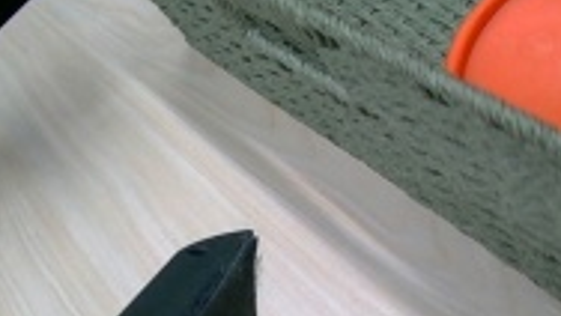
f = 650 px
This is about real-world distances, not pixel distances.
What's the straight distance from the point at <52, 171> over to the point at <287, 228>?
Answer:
21.2 cm
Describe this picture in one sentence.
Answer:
A blurry close-up shows a grey-green woven container with a bright orange object at its upper right, on a pale wood-grain surface, with a dark gripper tip at the bottom.
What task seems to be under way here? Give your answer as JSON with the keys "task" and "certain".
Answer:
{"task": "Possibly putting something into a woven container or taking something out of it, though a single frame doesn't make this clear", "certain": false}
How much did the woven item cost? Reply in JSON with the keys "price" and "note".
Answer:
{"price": null, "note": "The photo doesn't show what it cost, so I can't tell."}
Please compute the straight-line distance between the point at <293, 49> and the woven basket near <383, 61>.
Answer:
8.1 cm
